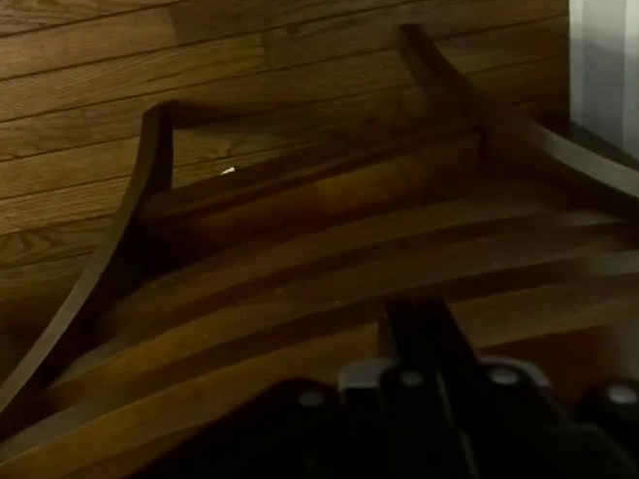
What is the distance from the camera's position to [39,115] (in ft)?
3.486

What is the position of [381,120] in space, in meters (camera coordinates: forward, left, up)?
(1.118, -0.095, 0.184)

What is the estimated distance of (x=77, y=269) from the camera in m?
1.166

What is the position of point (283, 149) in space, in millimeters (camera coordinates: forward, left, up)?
(1121, 57, 140)

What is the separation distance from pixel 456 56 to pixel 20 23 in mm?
635

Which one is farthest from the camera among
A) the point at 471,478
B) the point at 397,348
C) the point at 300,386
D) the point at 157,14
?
the point at 157,14

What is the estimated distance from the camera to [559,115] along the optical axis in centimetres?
114.4

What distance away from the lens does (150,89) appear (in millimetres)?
1064

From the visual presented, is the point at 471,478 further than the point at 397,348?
No

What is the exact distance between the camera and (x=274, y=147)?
1.118 meters

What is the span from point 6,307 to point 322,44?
68.0 cm

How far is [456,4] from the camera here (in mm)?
1060

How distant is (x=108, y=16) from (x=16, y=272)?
0.445 m

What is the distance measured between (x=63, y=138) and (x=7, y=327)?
14.11 inches

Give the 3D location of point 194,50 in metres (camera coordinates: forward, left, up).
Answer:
(1.048, 0.184, 0.276)

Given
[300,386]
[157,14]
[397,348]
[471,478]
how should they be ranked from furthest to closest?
[157,14], [397,348], [300,386], [471,478]

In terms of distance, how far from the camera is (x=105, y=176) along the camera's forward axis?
110.9cm

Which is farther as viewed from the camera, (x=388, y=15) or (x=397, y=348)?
(x=388, y=15)

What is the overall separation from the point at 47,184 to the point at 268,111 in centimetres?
36.3

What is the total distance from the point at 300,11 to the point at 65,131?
0.395 metres

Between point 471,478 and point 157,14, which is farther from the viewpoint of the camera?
point 157,14

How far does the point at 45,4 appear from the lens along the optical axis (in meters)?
1.004

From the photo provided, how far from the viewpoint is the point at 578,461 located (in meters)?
0.097
